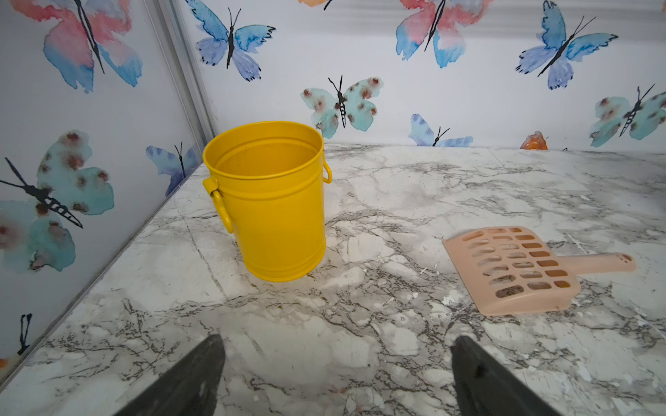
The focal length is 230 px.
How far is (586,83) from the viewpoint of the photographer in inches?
16.33

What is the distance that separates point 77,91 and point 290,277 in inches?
12.63

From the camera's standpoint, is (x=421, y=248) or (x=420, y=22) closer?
(x=421, y=248)

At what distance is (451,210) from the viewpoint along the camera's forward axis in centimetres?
31.5

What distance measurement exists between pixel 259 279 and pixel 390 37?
0.40m

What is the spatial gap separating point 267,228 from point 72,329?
0.19 meters

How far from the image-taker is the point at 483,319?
208mm

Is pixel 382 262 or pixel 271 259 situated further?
pixel 382 262

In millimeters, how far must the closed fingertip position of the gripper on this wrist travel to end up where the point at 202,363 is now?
49

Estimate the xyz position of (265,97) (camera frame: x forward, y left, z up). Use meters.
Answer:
(0.442, 0.133, 0.203)

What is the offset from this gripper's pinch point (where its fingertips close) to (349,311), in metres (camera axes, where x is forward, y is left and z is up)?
(0.117, -0.012, -0.034)

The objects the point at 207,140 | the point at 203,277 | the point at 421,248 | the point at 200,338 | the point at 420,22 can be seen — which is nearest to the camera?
the point at 200,338

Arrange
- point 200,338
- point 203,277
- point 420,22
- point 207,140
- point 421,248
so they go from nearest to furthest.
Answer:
point 200,338 < point 203,277 < point 421,248 < point 420,22 < point 207,140

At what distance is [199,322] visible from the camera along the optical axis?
0.666 feet

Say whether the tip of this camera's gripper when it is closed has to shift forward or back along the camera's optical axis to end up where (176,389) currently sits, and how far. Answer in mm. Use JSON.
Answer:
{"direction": "back", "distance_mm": 28}

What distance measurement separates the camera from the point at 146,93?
35.6cm

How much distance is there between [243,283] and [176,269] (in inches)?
2.93

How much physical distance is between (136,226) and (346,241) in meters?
0.32

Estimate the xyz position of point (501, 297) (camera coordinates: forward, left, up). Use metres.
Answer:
(0.207, -0.146, -0.071)

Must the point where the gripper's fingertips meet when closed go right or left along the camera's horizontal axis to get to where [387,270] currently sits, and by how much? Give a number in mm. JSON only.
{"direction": "right", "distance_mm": 53}

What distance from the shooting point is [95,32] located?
0.932 feet

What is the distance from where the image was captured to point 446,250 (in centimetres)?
26.4

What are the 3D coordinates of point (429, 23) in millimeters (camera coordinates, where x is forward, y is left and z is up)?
(369, -147, 279)

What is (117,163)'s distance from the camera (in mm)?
315

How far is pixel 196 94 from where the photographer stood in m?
0.43

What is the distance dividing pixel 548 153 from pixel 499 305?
0.39 meters

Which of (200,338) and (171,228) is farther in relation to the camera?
(171,228)
